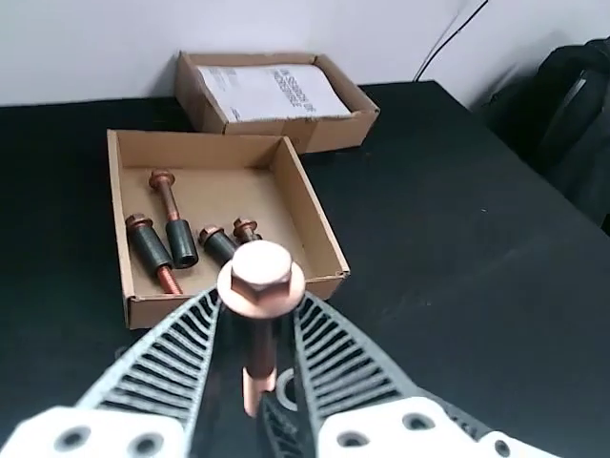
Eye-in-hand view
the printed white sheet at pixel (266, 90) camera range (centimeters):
44.3
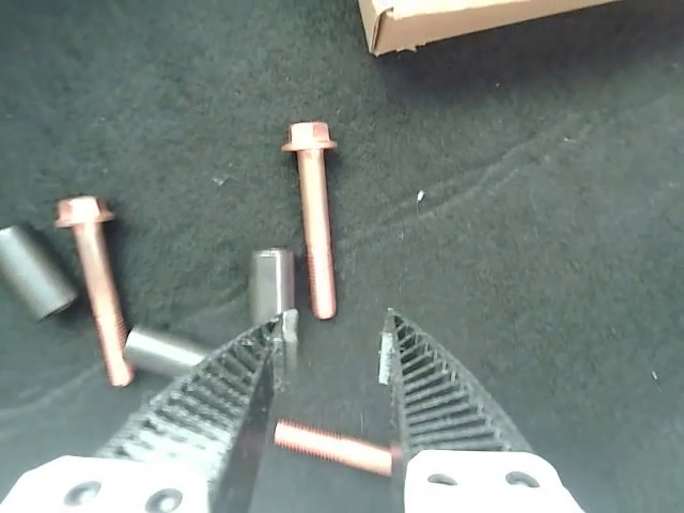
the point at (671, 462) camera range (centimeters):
20.0
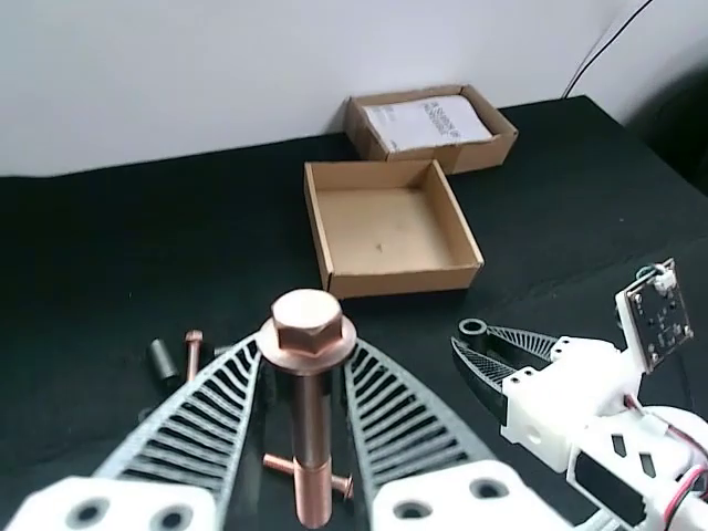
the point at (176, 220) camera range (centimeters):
50.4
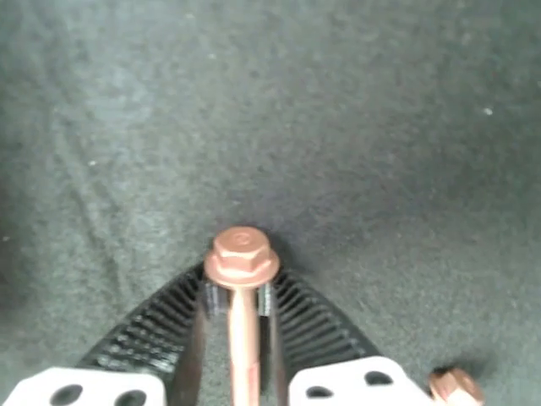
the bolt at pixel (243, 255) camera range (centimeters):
10.4
